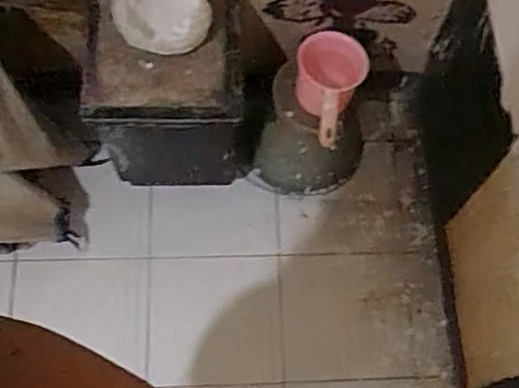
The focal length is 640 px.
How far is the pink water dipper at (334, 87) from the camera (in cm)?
129.4
